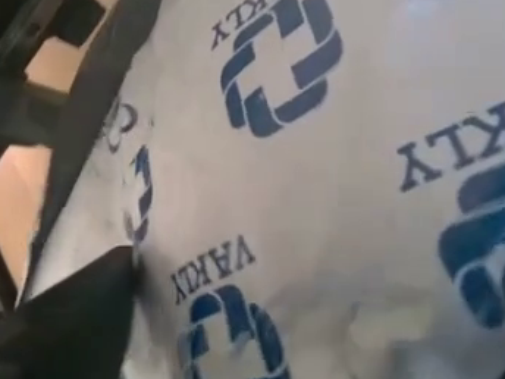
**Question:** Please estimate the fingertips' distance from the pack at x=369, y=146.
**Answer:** 4.5 cm

